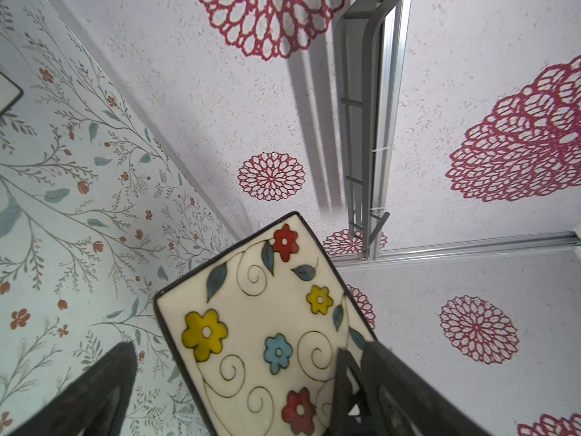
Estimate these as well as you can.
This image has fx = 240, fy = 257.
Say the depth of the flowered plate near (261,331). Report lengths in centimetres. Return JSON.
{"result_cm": 27.5}

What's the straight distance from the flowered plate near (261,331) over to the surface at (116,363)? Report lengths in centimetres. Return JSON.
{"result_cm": 22.3}

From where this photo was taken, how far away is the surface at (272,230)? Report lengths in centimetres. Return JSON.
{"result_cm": 31.5}

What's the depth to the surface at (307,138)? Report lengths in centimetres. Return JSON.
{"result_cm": 53.4}

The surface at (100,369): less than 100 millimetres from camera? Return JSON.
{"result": true}

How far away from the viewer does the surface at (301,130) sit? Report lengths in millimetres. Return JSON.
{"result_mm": 514}

